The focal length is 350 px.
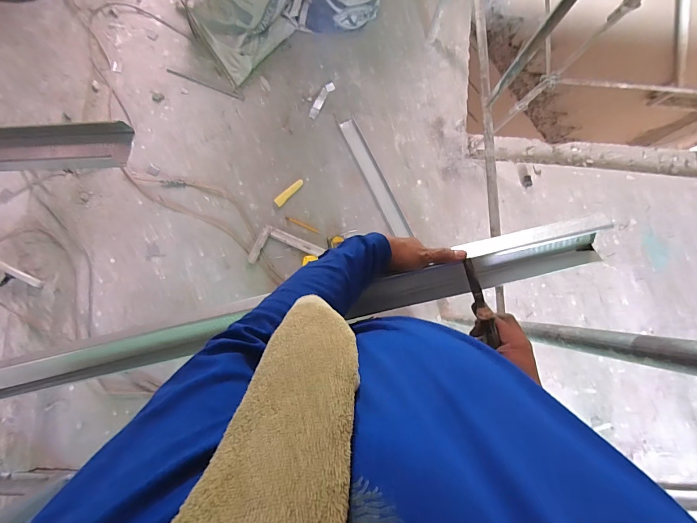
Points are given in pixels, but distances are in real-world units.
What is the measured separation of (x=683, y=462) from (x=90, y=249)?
2.308 m

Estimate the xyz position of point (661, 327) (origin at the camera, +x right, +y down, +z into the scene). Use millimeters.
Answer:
(1163, 245, 1300)

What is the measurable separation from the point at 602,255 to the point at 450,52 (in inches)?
39.60

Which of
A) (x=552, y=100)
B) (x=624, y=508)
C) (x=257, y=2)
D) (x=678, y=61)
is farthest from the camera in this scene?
(x=552, y=100)

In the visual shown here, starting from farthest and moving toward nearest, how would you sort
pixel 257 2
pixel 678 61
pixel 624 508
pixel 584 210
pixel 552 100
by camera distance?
pixel 552 100 > pixel 678 61 > pixel 584 210 > pixel 257 2 > pixel 624 508

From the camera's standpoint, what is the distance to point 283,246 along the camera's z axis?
1301 mm

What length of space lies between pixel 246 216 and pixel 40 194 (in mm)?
716

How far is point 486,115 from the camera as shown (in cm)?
91.5

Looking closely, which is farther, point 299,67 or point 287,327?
point 299,67

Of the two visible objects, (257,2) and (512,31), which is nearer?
(257,2)

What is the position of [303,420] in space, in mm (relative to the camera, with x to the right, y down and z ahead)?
(-22, 77, 168)

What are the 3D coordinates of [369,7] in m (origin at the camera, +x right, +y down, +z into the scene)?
(0.080, -0.955, 1.319)

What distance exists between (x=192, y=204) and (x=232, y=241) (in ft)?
0.676

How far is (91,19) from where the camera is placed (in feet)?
4.440

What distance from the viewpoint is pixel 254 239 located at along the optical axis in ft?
4.234

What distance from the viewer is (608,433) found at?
1.292 metres

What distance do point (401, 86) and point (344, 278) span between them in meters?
1.223

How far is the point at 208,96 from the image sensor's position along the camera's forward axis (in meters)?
1.364

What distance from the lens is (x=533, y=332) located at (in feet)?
2.290

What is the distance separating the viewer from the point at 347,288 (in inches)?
16.47

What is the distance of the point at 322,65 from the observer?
138.6 cm

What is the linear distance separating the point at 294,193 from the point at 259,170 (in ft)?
0.534

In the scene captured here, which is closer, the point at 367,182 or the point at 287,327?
the point at 287,327
